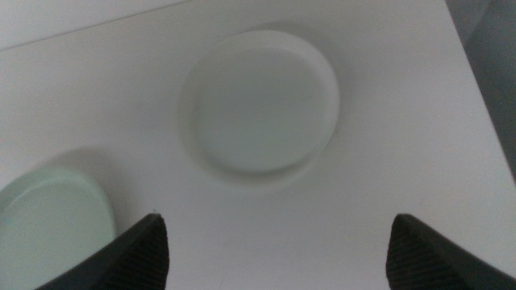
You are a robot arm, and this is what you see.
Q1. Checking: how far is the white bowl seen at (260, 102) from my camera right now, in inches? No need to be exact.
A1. Around 16 in.

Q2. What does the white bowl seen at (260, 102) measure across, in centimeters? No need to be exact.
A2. Around 18 cm.

